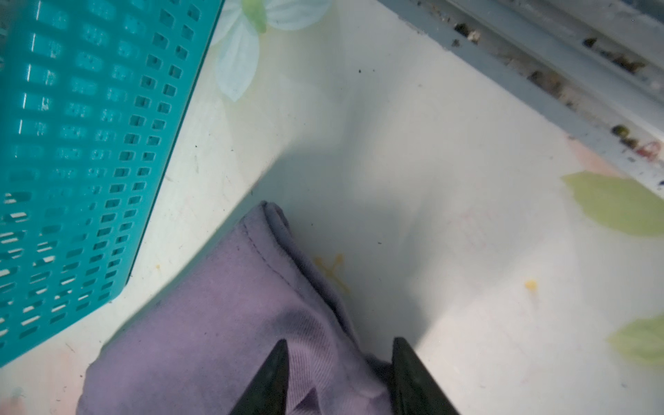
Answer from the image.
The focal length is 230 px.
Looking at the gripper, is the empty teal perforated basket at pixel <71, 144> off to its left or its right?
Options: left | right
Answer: left
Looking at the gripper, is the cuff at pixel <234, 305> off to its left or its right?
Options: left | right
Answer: left
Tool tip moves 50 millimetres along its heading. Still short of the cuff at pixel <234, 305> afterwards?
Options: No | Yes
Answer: No
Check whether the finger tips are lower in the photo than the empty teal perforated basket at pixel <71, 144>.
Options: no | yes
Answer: yes
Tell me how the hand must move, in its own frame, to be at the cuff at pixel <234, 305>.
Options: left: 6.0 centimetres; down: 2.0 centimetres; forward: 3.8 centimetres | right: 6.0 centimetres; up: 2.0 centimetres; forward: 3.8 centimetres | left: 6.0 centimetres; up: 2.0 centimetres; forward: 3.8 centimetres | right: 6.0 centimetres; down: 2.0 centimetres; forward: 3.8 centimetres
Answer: left: 6.0 centimetres; down: 2.0 centimetres; forward: 3.8 centimetres
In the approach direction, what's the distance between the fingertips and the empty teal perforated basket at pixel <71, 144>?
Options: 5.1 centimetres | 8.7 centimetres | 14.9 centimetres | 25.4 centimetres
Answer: 5.1 centimetres
